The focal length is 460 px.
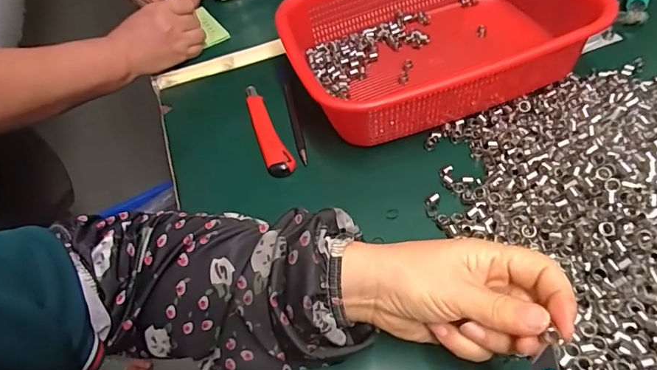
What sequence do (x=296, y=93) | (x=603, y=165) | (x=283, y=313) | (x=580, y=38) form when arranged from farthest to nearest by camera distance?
(x=296, y=93), (x=580, y=38), (x=603, y=165), (x=283, y=313)

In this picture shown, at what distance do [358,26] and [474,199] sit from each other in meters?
0.264

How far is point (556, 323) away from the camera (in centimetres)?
23.7

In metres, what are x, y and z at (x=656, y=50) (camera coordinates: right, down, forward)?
(0.401, -0.164, 0.561)

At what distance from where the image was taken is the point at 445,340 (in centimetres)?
26.9

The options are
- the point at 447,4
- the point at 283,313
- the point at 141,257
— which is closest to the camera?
the point at 283,313

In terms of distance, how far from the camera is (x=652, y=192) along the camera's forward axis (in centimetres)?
32.2

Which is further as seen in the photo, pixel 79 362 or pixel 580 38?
pixel 580 38

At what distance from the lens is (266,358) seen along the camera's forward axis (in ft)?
1.012

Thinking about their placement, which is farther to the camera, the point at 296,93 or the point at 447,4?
the point at 447,4

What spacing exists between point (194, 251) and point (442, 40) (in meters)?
0.365

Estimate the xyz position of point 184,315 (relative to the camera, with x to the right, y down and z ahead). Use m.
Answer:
(-0.094, 0.085, 0.303)

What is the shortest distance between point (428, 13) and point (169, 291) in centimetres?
42.2

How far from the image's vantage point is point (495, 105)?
43.7 cm

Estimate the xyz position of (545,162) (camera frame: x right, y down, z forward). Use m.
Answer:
(0.172, -0.018, 0.367)

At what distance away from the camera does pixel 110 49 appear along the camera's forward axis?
0.509 metres

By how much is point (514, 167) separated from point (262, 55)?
32.2cm

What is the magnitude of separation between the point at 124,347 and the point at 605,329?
332mm

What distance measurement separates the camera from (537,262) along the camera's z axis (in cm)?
25.5

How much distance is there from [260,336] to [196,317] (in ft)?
0.148

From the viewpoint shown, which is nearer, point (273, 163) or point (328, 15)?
point (273, 163)

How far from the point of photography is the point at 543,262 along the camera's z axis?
254mm

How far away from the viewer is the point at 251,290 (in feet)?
0.954
